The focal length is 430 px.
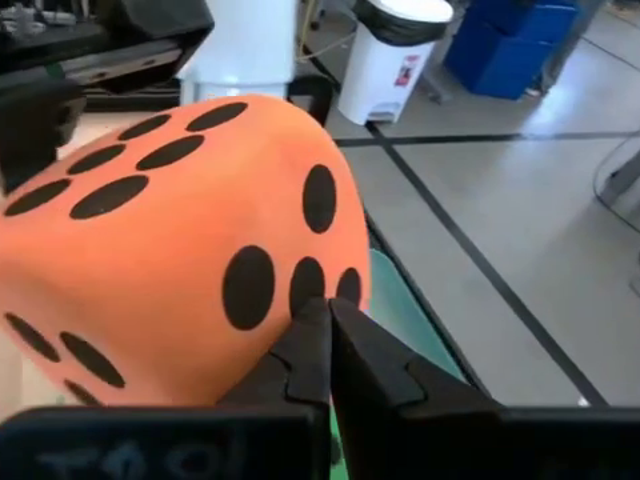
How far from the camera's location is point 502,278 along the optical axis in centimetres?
163.4

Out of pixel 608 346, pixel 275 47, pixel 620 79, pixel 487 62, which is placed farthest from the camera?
pixel 620 79

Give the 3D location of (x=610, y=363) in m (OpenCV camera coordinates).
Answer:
(0.937, 0.402, 1.485)

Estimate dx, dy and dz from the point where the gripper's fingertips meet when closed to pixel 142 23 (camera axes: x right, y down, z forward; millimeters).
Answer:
(-51, -81, 9)

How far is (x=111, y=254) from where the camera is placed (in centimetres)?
7.5

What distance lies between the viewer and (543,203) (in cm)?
204.0

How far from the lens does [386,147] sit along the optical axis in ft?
6.739

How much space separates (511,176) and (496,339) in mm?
999

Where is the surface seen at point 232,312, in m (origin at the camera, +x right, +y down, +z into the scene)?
(-0.018, 0.015, 0.088)

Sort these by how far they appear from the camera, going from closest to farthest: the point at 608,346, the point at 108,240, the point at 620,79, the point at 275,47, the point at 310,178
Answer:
the point at 108,240 < the point at 310,178 < the point at 275,47 < the point at 608,346 < the point at 620,79

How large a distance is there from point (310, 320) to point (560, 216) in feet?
7.159

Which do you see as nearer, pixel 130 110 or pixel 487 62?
pixel 130 110

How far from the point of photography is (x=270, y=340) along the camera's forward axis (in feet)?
0.316

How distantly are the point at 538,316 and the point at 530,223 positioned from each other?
20.22 inches

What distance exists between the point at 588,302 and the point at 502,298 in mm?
360

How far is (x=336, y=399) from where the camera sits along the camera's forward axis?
0.089 metres

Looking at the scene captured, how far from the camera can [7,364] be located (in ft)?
0.878

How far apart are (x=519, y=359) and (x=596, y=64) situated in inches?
119.60

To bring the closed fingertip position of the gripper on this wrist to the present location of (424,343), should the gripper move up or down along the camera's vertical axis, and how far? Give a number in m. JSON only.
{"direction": "down", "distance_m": 0.067}

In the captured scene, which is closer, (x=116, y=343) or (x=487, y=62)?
(x=116, y=343)

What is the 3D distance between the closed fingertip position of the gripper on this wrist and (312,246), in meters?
0.017

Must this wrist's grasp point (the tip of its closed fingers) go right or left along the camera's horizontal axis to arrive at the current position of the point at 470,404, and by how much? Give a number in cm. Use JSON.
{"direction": "right", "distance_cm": 1.9}

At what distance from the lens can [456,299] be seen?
150.5 cm

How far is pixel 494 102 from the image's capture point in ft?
8.759

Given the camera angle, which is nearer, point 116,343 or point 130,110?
point 116,343

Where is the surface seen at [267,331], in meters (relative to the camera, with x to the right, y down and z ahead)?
(-0.012, 0.020, 0.096)

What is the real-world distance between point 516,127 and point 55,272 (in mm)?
2761
